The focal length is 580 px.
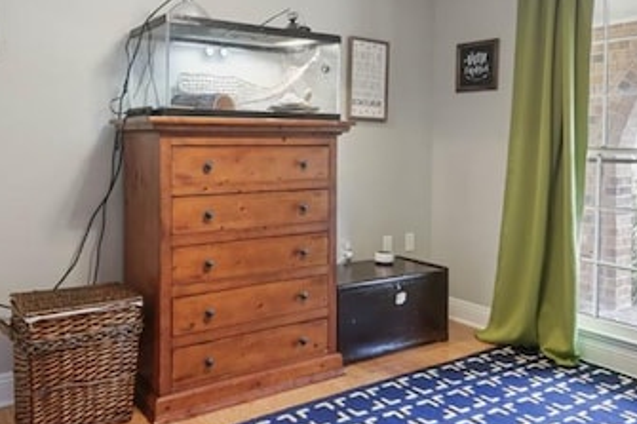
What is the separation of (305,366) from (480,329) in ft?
4.12

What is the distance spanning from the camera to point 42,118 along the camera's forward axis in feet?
7.62

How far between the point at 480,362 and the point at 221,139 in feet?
5.47

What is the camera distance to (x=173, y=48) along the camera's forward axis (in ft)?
7.96

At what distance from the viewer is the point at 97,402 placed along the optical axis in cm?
213

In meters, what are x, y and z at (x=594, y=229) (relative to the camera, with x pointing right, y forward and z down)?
(1.38, 3.03, 0.08)

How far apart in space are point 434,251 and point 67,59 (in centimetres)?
243

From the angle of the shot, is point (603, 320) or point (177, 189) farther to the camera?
point (603, 320)

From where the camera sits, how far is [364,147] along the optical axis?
3.42 m

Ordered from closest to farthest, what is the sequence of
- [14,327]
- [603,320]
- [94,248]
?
[14,327], [94,248], [603,320]

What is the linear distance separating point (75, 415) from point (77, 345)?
26cm

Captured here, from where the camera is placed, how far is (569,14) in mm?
2804

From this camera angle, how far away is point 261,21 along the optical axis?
292cm

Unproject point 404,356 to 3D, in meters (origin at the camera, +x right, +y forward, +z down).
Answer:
(0.42, 2.98, 0.71)

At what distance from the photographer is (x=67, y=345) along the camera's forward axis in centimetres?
203

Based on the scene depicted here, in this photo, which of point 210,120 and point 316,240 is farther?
point 316,240

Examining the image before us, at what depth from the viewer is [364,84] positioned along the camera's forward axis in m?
3.37

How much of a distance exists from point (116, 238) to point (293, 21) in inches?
50.6

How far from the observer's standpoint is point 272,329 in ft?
8.21

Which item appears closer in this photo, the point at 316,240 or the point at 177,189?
the point at 177,189

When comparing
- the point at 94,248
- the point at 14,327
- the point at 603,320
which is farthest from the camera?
the point at 603,320

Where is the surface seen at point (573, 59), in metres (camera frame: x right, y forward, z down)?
(1.21, 2.81, -0.73)

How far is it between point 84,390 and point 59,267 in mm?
586
